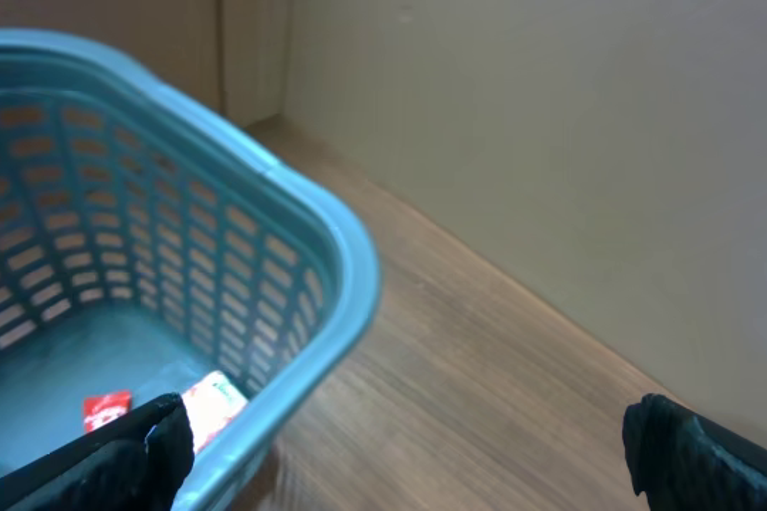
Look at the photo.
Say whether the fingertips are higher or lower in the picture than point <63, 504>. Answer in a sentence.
The fingertips are higher in the picture.
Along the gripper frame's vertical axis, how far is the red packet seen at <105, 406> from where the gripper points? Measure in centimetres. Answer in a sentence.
The gripper should go 20.7 cm down.
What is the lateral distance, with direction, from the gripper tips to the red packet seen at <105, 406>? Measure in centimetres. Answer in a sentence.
I'd say 25.7 cm left.
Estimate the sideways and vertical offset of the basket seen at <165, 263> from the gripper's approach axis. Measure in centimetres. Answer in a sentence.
Move 20.7 cm left and 10.0 cm down.
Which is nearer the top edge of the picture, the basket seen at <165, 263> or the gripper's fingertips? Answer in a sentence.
The basket seen at <165, 263> is nearer the top of the picture than the gripper's fingertips.
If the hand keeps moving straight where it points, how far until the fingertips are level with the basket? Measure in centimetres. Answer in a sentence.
The basket is 26.7 cm ahead.
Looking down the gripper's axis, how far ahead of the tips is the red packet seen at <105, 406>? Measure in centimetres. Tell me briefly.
Around 21.4 cm to go.
